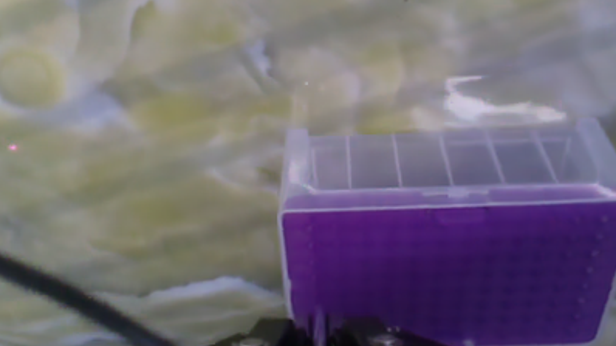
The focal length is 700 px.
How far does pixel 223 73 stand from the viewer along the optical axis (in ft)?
0.817

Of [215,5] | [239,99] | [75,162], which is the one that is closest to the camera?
[215,5]

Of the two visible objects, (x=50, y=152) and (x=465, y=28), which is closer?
(x=465, y=28)

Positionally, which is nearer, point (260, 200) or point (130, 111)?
point (130, 111)

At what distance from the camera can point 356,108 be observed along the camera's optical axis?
25.9 cm

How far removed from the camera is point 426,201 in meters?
0.235

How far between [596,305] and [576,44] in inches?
3.87

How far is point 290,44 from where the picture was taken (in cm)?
24.1

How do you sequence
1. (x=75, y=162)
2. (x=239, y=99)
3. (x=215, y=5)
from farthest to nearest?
(x=75, y=162), (x=239, y=99), (x=215, y=5)

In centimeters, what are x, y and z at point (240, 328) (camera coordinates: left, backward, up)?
(3.3, -35.0, -7.6)

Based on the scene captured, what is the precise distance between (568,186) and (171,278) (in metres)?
0.180

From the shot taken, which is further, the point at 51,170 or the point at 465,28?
the point at 51,170

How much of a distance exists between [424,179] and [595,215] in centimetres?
6.8

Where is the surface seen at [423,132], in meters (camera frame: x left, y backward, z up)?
(-0.044, -0.266, 0.016)

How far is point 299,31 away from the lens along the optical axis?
0.779 feet

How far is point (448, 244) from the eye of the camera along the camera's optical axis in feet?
0.792

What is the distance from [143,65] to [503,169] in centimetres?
14.0

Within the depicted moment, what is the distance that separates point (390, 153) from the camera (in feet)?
0.892

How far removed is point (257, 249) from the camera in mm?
311

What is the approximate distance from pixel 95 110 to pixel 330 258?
10.4 cm

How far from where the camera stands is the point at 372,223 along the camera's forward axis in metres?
0.229

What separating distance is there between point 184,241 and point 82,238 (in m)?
0.043

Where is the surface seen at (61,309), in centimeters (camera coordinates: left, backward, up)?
(11.7, -34.0, -6.4)
